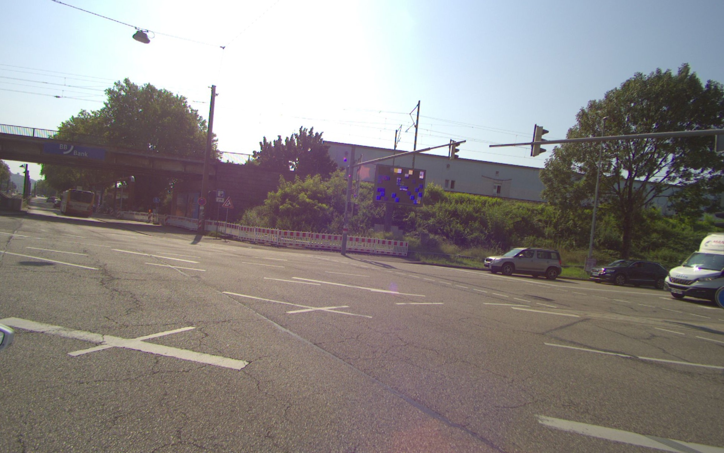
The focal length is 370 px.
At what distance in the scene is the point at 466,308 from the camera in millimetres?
8980

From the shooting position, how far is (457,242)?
28690 millimetres

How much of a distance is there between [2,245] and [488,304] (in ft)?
41.7

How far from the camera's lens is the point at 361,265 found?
55.6 ft

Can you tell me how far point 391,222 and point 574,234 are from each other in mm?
17172

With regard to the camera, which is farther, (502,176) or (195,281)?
(502,176)

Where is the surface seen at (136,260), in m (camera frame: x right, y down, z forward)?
(-6.21, 0.62, 10.18)

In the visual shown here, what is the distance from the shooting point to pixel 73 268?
759 cm

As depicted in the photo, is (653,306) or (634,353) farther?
(653,306)

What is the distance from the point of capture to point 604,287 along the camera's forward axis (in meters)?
19.0

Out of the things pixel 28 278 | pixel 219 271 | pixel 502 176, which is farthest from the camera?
pixel 502 176

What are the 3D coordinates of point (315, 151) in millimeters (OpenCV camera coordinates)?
(-6879, -11698, 53192)

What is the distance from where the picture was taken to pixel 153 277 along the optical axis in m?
7.94

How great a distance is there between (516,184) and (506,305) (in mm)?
60950

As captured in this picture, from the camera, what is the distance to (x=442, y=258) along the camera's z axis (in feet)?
81.2

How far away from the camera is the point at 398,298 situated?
928 cm

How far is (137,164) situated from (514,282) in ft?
113

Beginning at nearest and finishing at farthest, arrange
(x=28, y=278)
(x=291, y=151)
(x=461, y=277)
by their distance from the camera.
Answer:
1. (x=28, y=278)
2. (x=461, y=277)
3. (x=291, y=151)

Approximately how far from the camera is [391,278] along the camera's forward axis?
1324cm

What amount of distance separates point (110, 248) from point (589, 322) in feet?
46.6

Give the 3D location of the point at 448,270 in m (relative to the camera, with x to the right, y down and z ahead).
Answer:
(4.33, 1.68, 19.09)

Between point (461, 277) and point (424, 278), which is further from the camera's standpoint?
point (461, 277)

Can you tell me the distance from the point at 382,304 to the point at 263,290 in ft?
8.69
